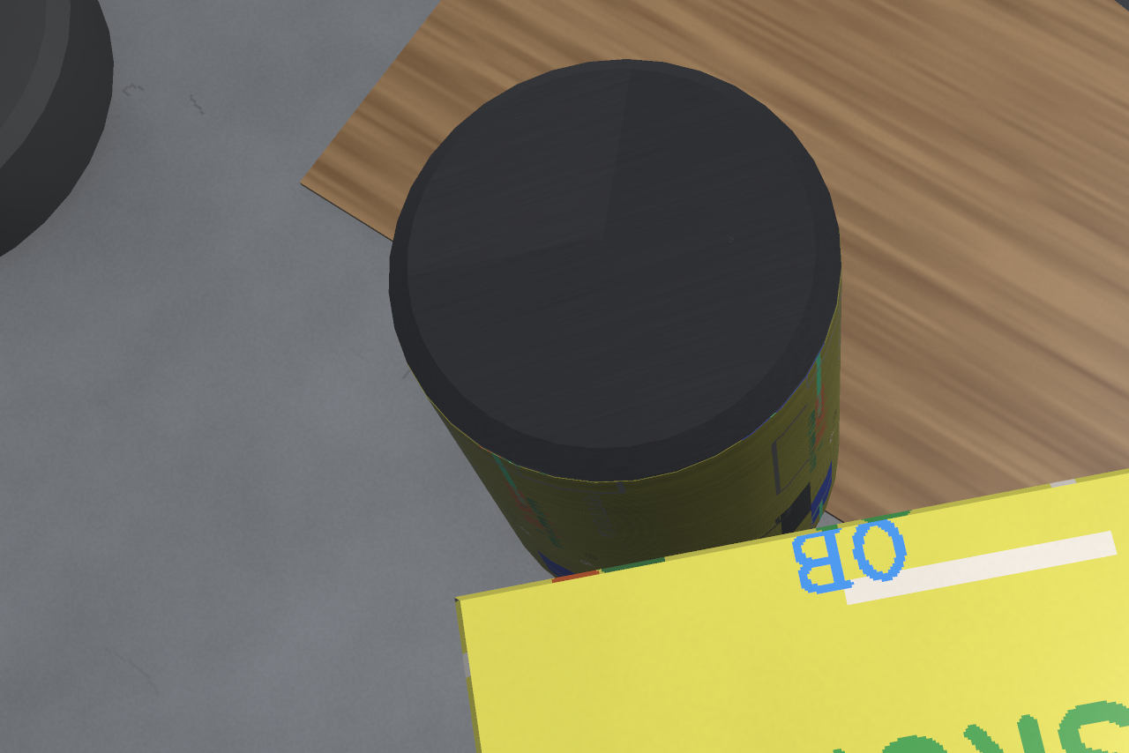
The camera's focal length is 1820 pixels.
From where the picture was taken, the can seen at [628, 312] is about 28.8 cm away.
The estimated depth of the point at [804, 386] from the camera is 28.9 cm.
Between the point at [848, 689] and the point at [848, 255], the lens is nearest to the point at [848, 689].
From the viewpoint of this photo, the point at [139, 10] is 45.2 cm away.
